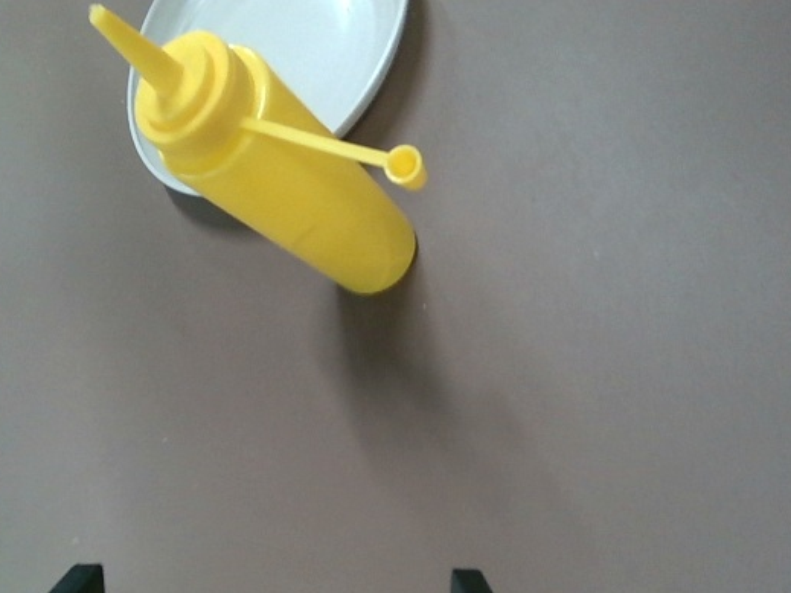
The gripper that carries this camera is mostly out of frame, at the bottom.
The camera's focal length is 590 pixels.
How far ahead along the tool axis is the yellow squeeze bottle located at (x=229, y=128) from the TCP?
Around 3.7 centimeters forward.

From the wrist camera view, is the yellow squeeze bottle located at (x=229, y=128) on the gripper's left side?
yes

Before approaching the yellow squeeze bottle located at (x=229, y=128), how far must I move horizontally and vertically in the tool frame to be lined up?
It's 1.8 centimeters left and 13.1 centimeters up in the gripper's frame.

